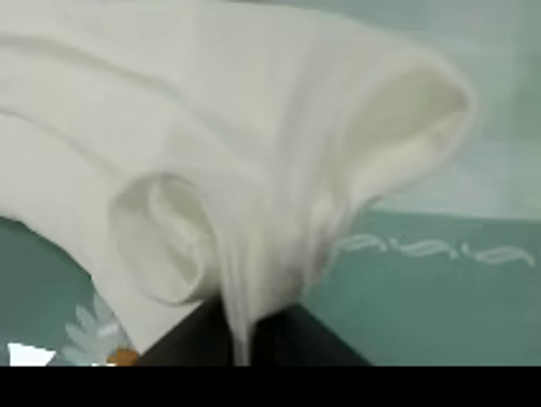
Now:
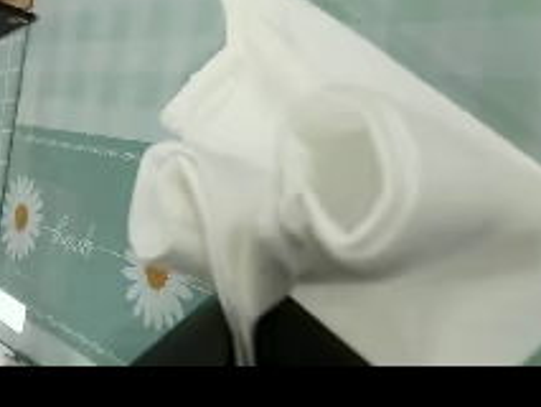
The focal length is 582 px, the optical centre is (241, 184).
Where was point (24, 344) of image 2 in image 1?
out of view
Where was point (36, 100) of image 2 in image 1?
out of view
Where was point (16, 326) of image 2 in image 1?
out of view
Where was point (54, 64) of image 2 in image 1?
out of view
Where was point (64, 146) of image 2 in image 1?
out of view
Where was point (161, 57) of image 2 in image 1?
out of view
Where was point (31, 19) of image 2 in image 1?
out of view
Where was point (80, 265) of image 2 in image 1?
out of view
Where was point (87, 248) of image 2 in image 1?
out of view
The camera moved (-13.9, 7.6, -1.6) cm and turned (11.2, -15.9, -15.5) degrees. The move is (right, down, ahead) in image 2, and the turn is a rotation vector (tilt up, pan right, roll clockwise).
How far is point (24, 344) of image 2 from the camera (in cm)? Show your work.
In image 1: out of view, so can't triangulate
Depth by eye ≈ 81.8 cm
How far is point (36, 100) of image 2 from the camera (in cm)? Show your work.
In image 1: out of view, so can't triangulate
Depth by eye ≈ 86.2 cm
